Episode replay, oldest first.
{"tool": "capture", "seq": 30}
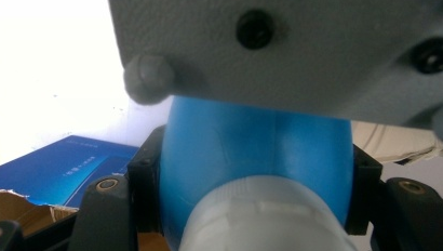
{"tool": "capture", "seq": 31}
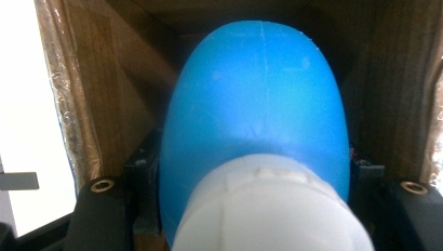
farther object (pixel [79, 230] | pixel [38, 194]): Pixel [38, 194].
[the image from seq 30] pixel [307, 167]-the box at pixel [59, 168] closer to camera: Pixel [307, 167].
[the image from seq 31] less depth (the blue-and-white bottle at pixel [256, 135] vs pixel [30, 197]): The blue-and-white bottle at pixel [256, 135].
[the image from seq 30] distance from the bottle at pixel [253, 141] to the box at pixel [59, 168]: 11.2 inches.
